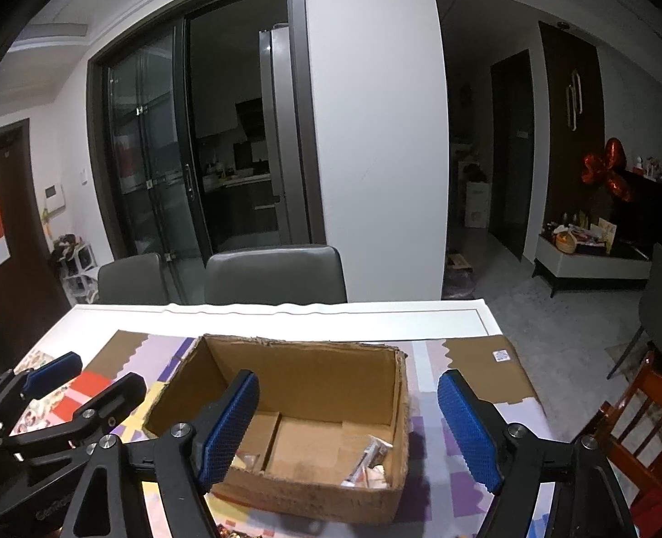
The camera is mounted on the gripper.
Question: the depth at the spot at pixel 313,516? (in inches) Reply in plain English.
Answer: The spot at pixel 313,516 appears at a camera distance of 8.0 inches.

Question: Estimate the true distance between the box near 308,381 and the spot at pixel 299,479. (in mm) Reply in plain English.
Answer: The actual distance between the box near 308,381 and the spot at pixel 299,479 is close to 126 millimeters.

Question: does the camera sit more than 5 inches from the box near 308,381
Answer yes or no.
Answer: Yes.

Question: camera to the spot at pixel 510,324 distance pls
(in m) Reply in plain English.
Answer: From the lens, the spot at pixel 510,324 is about 1.504 meters away.

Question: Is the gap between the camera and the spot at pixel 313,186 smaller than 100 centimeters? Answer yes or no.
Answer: No.

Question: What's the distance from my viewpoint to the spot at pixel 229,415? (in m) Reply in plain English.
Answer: Along the camera's viewing axis, the spot at pixel 229,415 is 0.083 meters out.

